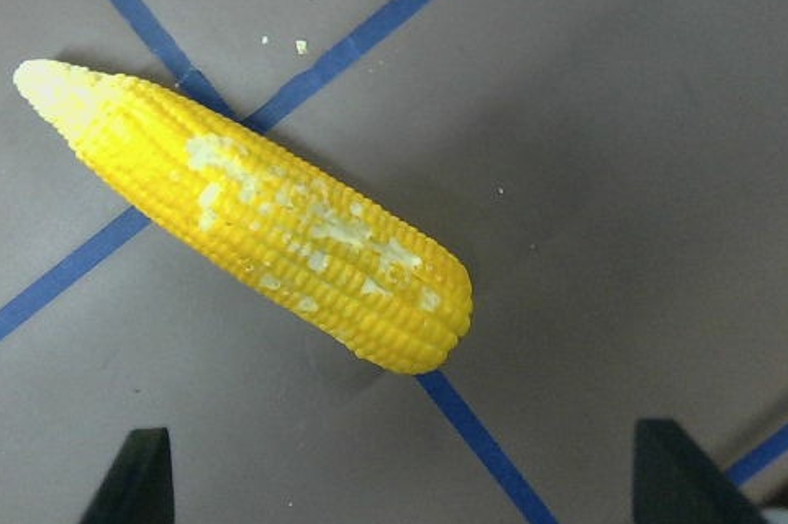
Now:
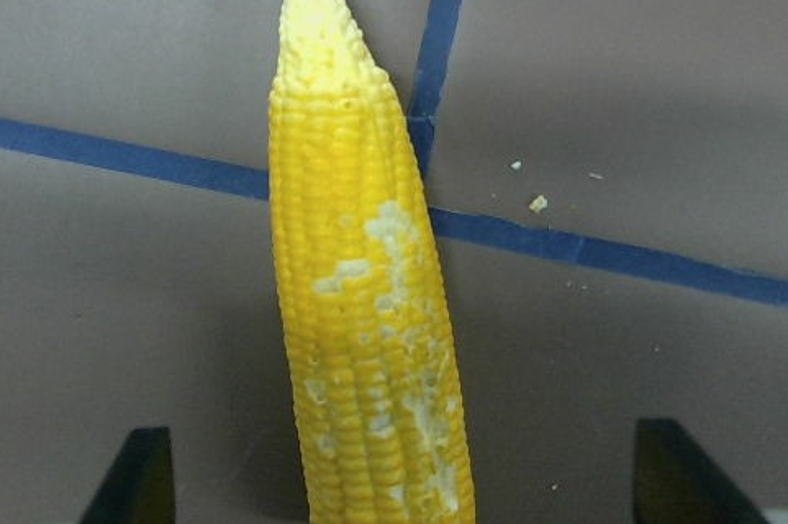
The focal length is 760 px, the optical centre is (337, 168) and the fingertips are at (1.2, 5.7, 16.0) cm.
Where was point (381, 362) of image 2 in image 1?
[279, 227]
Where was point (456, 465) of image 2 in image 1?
[396, 238]
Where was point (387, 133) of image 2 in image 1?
[151, 104]
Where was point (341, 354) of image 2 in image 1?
[256, 247]
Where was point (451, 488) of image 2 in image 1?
[406, 253]
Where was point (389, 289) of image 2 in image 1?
[240, 185]
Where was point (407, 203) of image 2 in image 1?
[204, 129]
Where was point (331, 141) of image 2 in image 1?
[121, 142]
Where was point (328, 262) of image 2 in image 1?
[194, 207]
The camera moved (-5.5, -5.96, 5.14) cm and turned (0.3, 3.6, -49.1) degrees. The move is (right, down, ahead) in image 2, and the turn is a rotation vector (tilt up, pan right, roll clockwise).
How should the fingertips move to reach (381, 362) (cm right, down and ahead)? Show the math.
Same point in image 1: (279, 227)
Lens distortion: small
Without the rotation = (279, 227) rotated by (-0.3, -3.6, 49.1) degrees = (210, 147)
Parallax in y = 147 - 362 = -215 px
Pixels from centre = 147 - 168 = -21 px
Depth = (focal length * move down - pixels from centre * move ahead) / parallax = (760 * (-5.96) - (-21) * 5.14) / (-215) = (-4529.6 - (-107.94)) / (-215) = -4421.66 / (-215) = 20.6 cm
Right of the camera = (x - centre x) * depth / focal length = (381 - 337) * 20.6 / 760 = 1.2 cm
Down from the camera = (y - centre y) * depth / focal length = (362 - 168) * 20.6 / 760 = 5.3 cm
From the fingertips = (right, down, depth) - fingertips = (1.2, 5.3, 20.6) - (1.2, 5.7, 16.0) = (0.0, -0.4, 4.6) cm
Would the fingertips close on that exact spot? no
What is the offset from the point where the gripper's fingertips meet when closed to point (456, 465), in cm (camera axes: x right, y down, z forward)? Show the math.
Same point in image 1: (396, 238)
Lens distortion: small
Without the rotation = (396, 238) rotated by (-0.3, -3.6, 49.1) degrees = (279, 243)
Parallax in y = 243 - 465 = -222 px
Pixels from centre = 243 - 168 = 75 px
Depth = (focal length * move down - pixels from centre * move ahead) / parallax = (760 * (-5.96) - 75 * 5.14) / (-222) = (-4529.6 - 385.5) / (-222) = -4915.1 / (-222) = 22.1 cm
Right of the camera = (x - centre x) * depth / focal length = (456 - 337) * 22.1 / 760 = 3.5 cm
Down from the camera = (y - centre y) * depth / focal length = (465 - 168) * 22.1 / 760 = 8.6 cm
From the fingertips = (right, down, depth) - fingertips = (3.5, 8.6, 22.1) - (1.2, 5.7, 16.0) = (2.3, 2.9, 6.1) cm
Would the fingertips close on that exact spot? no
